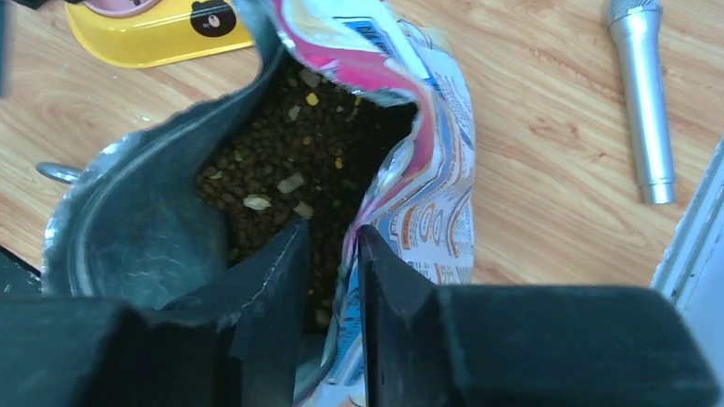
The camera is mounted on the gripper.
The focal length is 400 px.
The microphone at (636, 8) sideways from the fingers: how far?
Should be 30.6 cm right.
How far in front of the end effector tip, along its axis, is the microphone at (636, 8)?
About 32.1 cm along the axis.
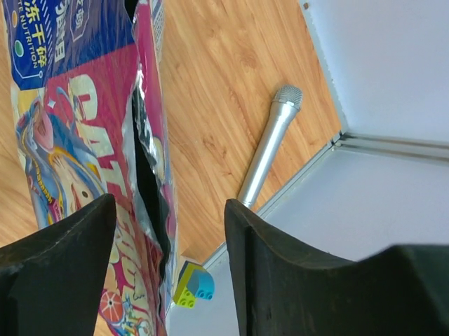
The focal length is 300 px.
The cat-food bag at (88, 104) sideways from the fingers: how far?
Should be 4.1 cm left.
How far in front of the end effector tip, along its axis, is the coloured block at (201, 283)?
About 6.9 cm along the axis.
